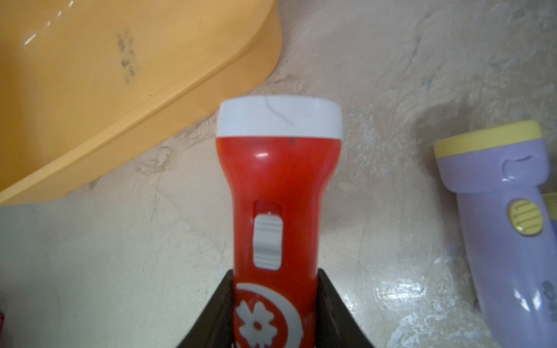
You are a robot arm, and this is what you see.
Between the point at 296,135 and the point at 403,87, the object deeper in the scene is the point at 403,87.
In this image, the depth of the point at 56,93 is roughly 26 centimeters.
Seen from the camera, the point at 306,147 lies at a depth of 7 centimeters.
